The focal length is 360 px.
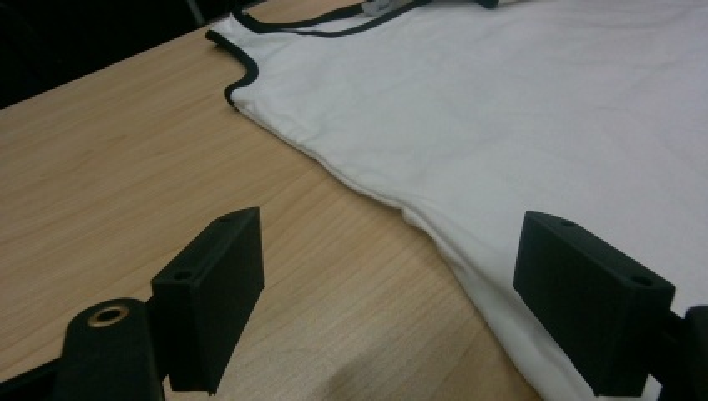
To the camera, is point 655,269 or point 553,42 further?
point 553,42

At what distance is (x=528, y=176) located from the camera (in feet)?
0.513

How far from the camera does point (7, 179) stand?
0.265 m

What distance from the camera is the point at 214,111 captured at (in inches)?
10.61

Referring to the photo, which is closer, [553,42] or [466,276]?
[466,276]

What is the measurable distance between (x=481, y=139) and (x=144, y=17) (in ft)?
5.607

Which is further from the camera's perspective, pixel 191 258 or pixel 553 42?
pixel 553 42

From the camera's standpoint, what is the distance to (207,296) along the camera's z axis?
2.67 inches

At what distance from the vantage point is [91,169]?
24.8 cm

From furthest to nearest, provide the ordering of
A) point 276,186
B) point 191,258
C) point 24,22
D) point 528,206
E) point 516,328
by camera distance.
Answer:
point 24,22 → point 276,186 → point 528,206 → point 516,328 → point 191,258

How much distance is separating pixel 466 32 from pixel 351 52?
3.42 inches

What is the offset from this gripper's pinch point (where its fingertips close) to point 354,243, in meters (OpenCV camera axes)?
(-0.009, 0.010, 0.042)

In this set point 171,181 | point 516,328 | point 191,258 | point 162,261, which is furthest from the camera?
point 171,181

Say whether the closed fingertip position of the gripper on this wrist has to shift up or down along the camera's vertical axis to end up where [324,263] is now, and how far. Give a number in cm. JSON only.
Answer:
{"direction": "down", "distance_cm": 1.8}

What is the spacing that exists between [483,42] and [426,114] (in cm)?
9.0

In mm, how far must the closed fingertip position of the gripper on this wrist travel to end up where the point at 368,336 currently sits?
41

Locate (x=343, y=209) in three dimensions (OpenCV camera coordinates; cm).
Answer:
(-0.5, 0.4, 17.0)

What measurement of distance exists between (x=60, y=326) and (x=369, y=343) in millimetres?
138

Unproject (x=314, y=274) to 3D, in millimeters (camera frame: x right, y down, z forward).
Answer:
(-16, 30, 148)

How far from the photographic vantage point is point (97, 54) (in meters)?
1.299

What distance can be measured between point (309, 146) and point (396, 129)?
0.161 feet

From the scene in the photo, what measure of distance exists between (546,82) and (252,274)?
0.191 meters

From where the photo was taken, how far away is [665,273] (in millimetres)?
116

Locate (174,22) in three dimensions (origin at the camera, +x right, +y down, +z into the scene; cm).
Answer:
(-76.4, -76.0, 153.2)

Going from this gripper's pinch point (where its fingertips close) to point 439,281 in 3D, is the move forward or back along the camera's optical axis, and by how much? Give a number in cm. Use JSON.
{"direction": "forward", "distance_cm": 2.0}

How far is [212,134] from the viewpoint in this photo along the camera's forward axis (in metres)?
0.246

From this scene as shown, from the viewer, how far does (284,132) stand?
0.219 m
